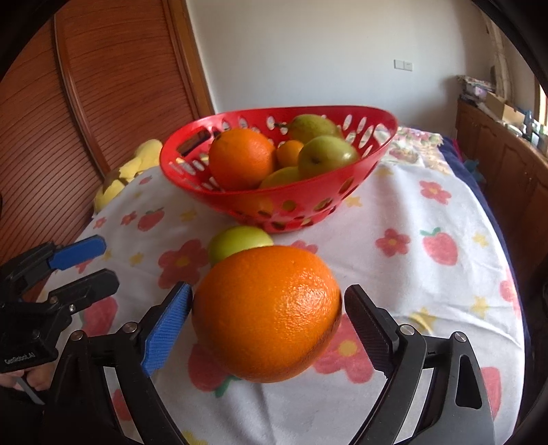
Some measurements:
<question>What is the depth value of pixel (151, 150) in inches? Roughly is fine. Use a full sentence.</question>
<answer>Relative to the camera, pixel (151, 150) sits at a depth of 25 inches.</answer>
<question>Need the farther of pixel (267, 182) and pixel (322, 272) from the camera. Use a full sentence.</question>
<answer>In terms of distance to the camera, between pixel (267, 182) and pixel (322, 272) the larger belongs to pixel (267, 182).</answer>
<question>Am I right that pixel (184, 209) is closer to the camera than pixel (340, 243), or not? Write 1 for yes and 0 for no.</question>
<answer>0</answer>
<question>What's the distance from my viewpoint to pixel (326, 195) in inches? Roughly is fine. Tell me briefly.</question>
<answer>Looking through the camera, pixel (326, 195) is about 5 inches away.</answer>
